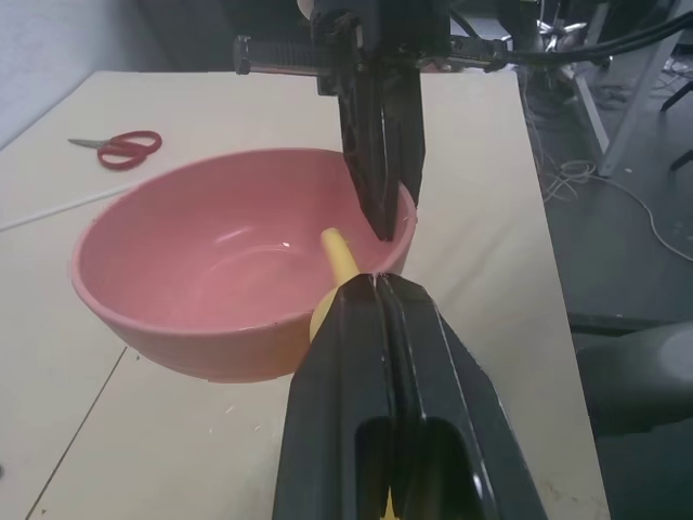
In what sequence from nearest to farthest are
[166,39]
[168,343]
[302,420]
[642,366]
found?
[302,420] → [168,343] → [642,366] → [166,39]

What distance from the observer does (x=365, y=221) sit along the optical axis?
198 mm

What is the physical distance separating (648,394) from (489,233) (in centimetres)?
21.8

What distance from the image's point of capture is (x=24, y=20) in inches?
25.47

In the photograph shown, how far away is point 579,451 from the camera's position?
11.87 inches

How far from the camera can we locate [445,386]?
2.40 inches

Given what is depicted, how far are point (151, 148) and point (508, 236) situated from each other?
0.475 m

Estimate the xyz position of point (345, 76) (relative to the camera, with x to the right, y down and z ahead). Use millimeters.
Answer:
(0, -76, 177)

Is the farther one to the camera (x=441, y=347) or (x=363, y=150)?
(x=363, y=150)

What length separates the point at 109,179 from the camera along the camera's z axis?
55.3cm

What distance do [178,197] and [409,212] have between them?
0.115 metres

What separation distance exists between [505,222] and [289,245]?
0.988 feet

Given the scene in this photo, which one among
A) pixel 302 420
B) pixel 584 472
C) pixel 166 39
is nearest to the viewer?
pixel 302 420

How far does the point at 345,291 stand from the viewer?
8.2 centimetres

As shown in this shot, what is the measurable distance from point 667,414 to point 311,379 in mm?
490

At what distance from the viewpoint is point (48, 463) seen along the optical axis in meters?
0.315

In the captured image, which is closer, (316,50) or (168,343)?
(168,343)

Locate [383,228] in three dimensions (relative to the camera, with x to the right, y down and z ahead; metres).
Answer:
(0.016, -0.014, 0.180)

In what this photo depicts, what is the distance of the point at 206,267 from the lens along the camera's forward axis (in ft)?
0.701

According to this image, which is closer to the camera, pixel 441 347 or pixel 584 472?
pixel 441 347

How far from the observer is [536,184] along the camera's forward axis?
482mm

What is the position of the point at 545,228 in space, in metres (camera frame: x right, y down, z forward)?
(0.204, -0.034, 0.438)

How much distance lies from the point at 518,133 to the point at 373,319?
550 mm
